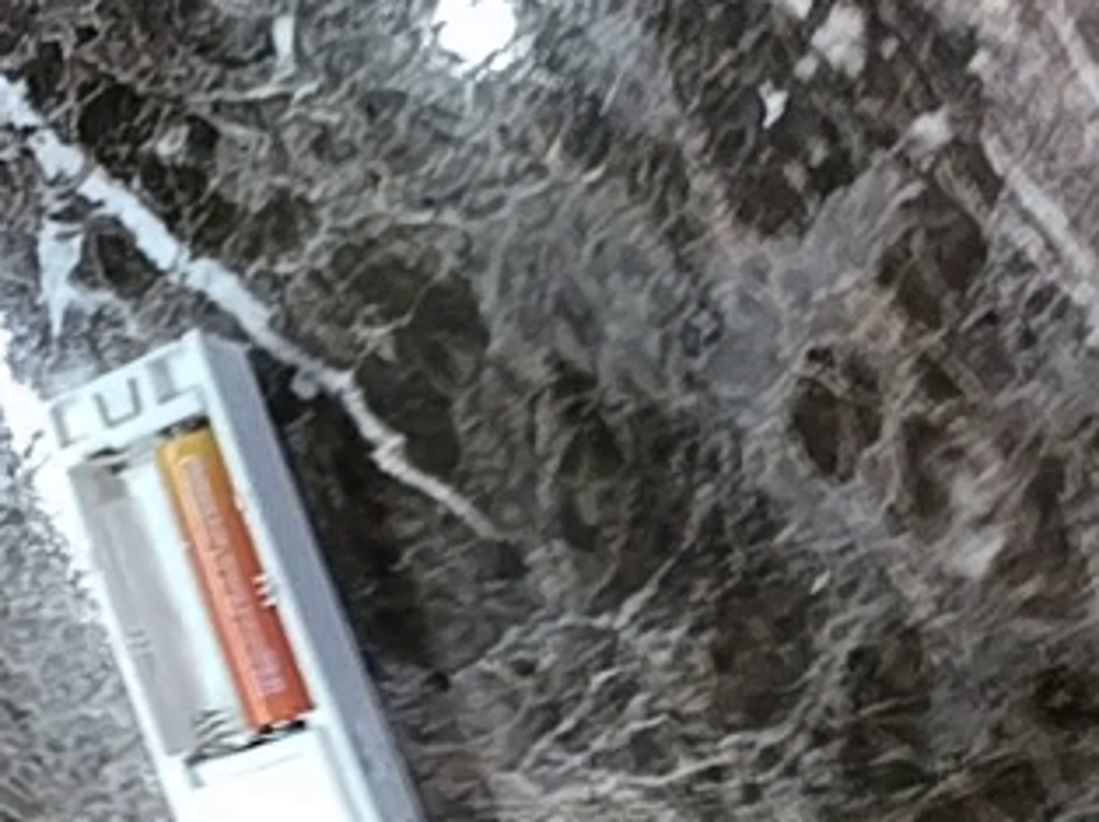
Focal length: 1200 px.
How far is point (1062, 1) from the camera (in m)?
0.168
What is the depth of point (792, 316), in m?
0.172
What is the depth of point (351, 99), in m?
0.195
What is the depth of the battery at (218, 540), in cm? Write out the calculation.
Physical size ≈ 4.4 cm
Opposite edges: (181, 436), (285, 726)
Apparent size = √((285 − 181)² + (726 − 436)²) = 308 px
Distance from the camera = focal length × physical size / apparent size = 1200 × 4.4 / 308 = 17.1 cm
